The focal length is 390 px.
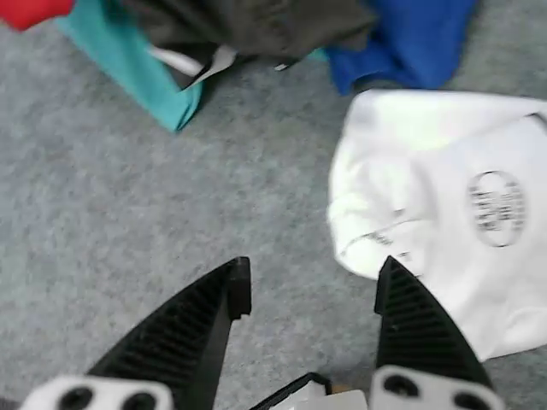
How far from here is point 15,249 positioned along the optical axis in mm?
244

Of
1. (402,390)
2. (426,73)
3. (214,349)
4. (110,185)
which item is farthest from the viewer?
(110,185)

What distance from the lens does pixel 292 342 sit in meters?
0.24

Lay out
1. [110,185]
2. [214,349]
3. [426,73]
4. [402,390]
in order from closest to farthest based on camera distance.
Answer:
[402,390], [214,349], [426,73], [110,185]

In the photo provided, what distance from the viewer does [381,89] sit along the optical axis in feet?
0.71

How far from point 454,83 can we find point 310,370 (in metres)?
0.19

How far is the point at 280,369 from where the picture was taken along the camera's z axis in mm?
242

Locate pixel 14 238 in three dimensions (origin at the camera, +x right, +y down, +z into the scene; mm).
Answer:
(-156, 24, 243)

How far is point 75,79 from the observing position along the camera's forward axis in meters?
0.23

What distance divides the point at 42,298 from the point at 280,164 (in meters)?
0.17

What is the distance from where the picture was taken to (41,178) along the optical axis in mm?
235

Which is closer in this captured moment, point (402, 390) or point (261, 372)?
point (402, 390)

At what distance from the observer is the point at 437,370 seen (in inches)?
3.18

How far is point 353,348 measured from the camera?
0.782ft

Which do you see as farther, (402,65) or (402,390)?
(402,65)

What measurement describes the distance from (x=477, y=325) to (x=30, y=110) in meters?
0.29

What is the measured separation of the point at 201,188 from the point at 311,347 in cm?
11.8

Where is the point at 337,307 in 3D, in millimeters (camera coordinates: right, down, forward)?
(44, 64, 235)

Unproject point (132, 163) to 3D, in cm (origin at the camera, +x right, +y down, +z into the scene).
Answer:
(-7.8, -2.2, 23.0)

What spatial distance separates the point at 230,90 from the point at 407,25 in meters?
0.10

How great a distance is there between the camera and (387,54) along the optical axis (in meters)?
0.19

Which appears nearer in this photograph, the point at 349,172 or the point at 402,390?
the point at 402,390

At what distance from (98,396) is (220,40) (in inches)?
5.39
